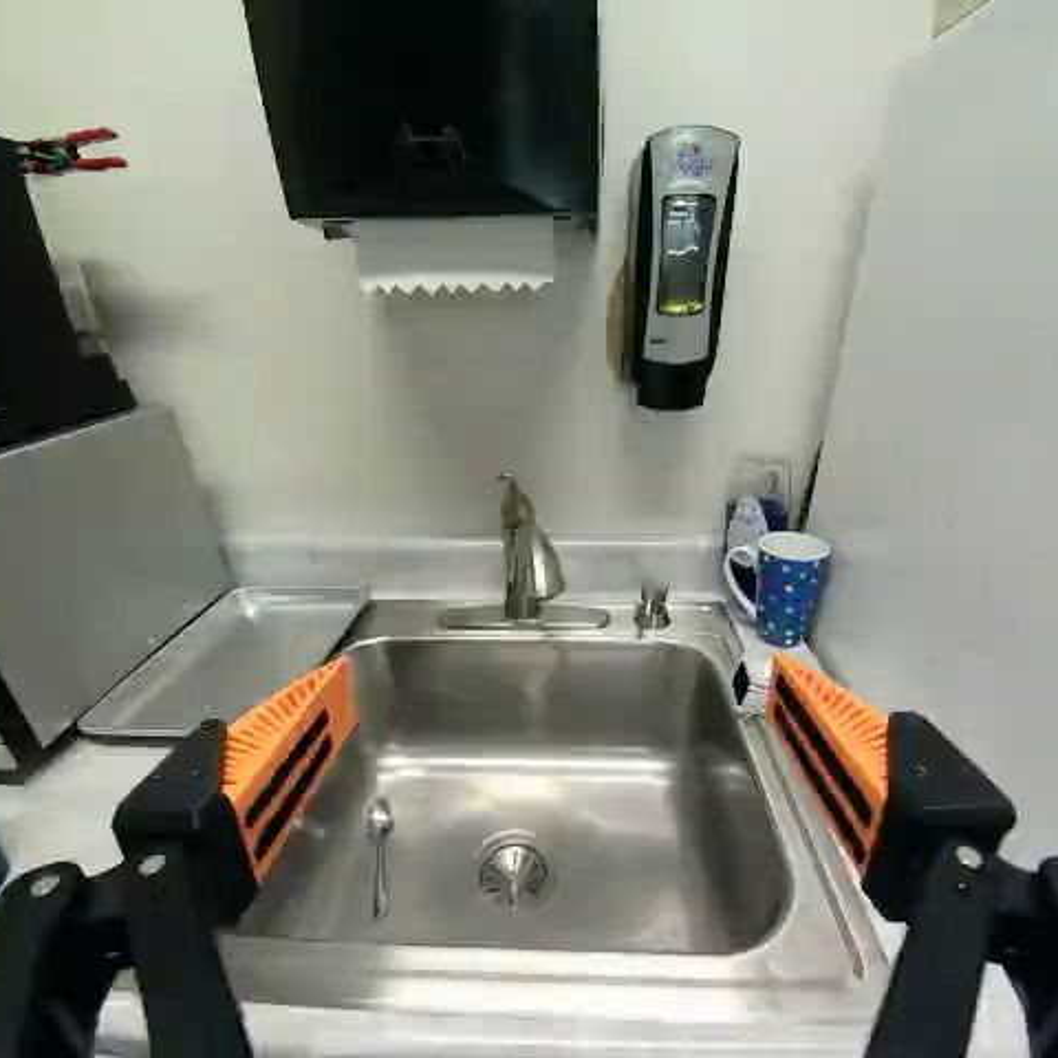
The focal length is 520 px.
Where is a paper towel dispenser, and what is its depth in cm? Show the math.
Location: (428, 113)
Edges: (265, 112), (598, 112)
Apparent size = 598 - 265 = 333 px
True size ≈ 26.4 cm
Distance = focal length × true size / apparent size = 520 × 26.4 / 333 = 41.2 cm
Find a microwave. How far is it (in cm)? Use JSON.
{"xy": [62, 563], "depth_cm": 51.6}
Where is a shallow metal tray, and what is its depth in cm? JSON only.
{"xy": [239, 664], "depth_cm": 67.3}
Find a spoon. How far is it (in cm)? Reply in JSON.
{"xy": [378, 856], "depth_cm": 65.0}
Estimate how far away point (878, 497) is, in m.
0.540
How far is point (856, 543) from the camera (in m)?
0.582
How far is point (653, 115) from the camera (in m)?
0.557
